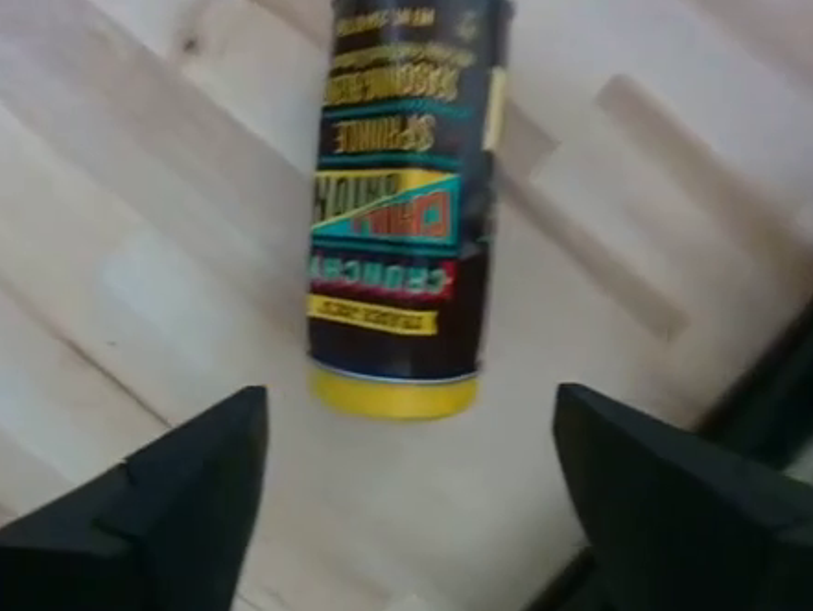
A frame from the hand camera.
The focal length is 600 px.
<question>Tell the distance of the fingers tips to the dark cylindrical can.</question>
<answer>approx. 6.4 cm</answer>
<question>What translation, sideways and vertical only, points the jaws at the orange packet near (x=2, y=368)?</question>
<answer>I don't see an orange packet.</answer>
